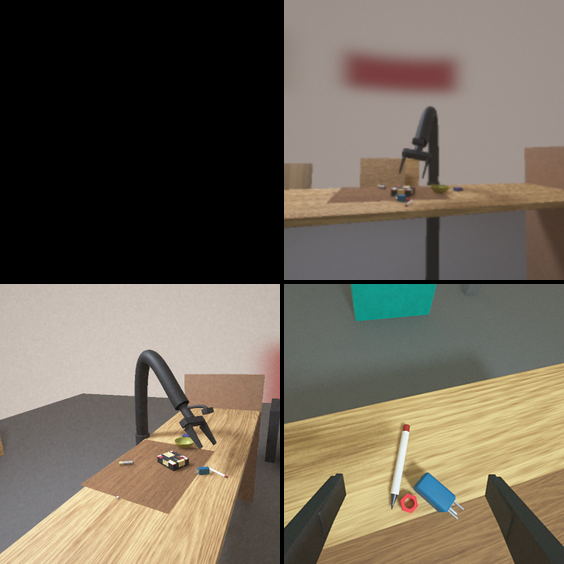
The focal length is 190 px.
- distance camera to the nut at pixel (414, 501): 22.5 cm
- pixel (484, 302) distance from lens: 192.5 cm
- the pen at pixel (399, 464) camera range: 24.0 cm
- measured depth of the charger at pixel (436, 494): 21.5 cm
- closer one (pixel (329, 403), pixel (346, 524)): pixel (346, 524)
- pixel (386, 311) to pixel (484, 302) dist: 105.2 cm
